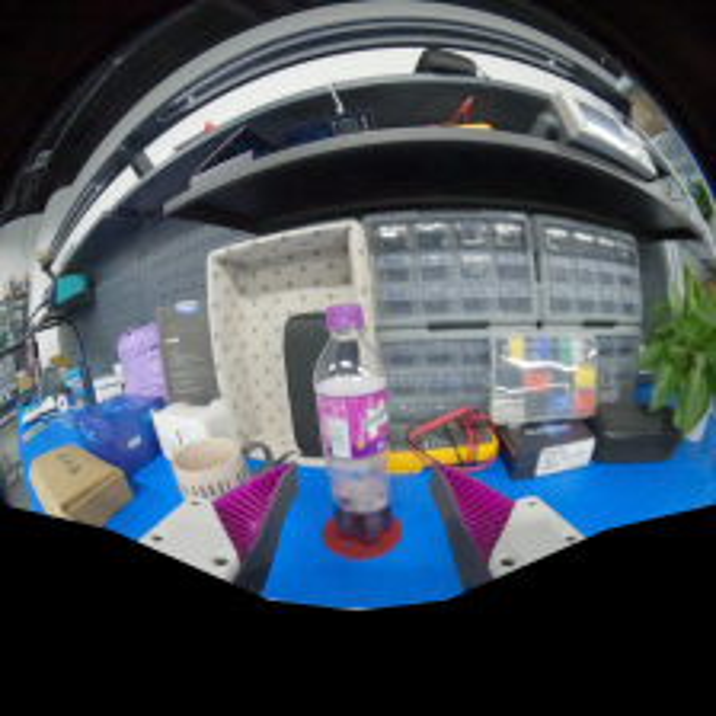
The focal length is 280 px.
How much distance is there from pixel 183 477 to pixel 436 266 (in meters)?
0.43

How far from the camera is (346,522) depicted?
237mm

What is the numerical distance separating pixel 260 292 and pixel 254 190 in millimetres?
174

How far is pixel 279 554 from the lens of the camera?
0.745 ft

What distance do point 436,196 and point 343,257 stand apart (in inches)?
10.02

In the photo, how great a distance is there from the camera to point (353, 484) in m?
0.22

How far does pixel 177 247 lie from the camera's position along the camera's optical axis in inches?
26.48

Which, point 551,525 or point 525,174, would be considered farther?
point 525,174

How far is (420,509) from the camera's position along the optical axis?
0.29 metres

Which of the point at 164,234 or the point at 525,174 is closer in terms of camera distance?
the point at 525,174

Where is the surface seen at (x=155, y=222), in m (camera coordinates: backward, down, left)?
(-0.678, -0.465, 0.703)

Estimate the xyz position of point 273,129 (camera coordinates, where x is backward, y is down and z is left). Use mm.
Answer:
(-398, -458, 172)

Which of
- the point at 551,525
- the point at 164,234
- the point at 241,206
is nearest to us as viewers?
the point at 551,525

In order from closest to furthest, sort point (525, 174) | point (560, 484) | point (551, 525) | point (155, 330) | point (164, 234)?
point (551, 525) < point (560, 484) < point (525, 174) < point (155, 330) < point (164, 234)

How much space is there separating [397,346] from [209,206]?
1.310ft

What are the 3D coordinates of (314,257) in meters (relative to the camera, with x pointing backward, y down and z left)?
(-0.400, -0.150, 0.066)

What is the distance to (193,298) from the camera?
689 mm

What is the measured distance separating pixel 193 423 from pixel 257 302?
0.23 metres

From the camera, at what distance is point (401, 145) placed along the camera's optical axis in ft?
0.83

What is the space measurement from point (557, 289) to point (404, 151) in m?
0.31

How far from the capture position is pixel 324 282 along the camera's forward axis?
41.6cm

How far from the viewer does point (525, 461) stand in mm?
294
